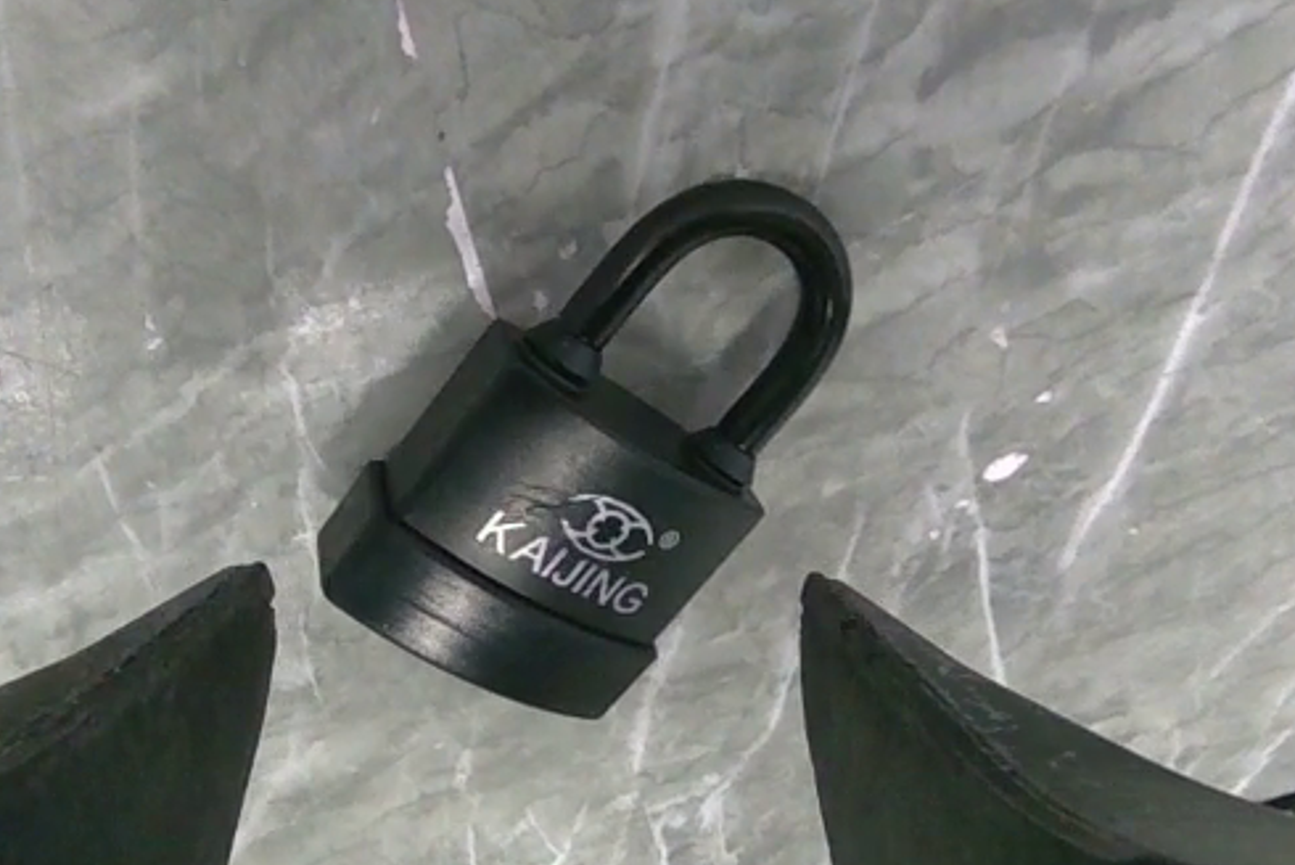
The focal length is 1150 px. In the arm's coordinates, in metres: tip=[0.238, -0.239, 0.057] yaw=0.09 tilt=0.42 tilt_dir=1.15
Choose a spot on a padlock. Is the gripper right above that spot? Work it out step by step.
Padlock: pixel (524, 540)
Spot straight below the gripper: (511, 515)
Error right in the picture ≈ 0.002 m
Error up in the picture ≈ -0.005 m
Picture right, in the arm's axes = (cos(yaw), sin(yaw)) = (cos(0.09), sin(0.09)) = (0.996, 0.090)
Picture up, in the arm's axes = (-sin(yaw), cos(yaw)) = (-0.090, 0.996)
Move = error right * picture right + error up * picture up = 0.002 * (0.996, 0.090) + (-0.005) * (-0.090, 0.996) = (0.002, -0.005) m
New position = tip + move = (0.238, -0.239) + (0.002, -0.005) = (0.240, -0.244) m
Length of the move = sqrt(0.002^2 + (-0.005)^2) = 0.005 m
Lined up (within 0.02 m)? 0.005 < 0.02, so yes
